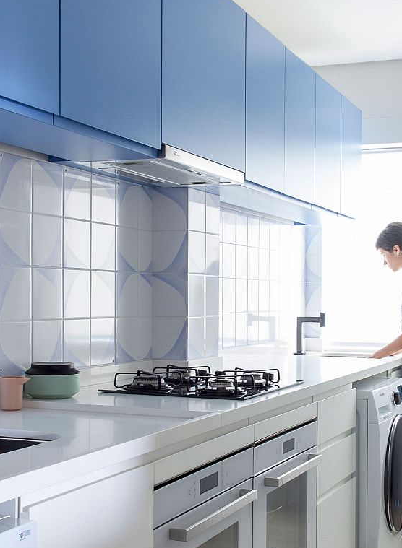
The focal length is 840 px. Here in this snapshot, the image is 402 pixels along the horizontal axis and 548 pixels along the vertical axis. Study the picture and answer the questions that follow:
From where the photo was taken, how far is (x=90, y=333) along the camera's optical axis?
2713mm

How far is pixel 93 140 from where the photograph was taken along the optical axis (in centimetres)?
219

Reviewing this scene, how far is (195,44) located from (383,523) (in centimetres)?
202

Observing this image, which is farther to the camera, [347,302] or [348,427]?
[347,302]

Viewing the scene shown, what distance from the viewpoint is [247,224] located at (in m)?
4.01

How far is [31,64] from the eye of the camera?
1.86m

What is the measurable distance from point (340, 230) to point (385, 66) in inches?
37.6

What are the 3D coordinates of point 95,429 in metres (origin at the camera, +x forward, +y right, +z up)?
(1.88, -0.23, -0.35)

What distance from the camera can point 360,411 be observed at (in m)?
3.31

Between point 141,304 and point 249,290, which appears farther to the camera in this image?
point 249,290

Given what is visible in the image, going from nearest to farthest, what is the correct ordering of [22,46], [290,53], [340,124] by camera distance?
[22,46], [290,53], [340,124]

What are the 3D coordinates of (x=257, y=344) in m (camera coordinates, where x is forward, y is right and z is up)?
(4.13, 0.28, -0.35)

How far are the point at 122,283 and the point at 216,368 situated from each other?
498 millimetres

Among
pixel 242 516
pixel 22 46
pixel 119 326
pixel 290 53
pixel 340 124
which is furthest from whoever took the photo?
pixel 340 124

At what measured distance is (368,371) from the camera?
11.2 ft

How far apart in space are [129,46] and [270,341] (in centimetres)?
229

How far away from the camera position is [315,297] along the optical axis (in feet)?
15.9

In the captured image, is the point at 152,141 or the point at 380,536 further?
the point at 380,536

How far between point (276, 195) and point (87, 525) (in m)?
2.12

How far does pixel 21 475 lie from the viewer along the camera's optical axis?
4.53 feet

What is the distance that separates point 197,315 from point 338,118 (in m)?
1.59

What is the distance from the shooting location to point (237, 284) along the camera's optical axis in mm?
3876

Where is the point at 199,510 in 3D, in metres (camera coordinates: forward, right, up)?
(1.98, 0.00, -0.56)
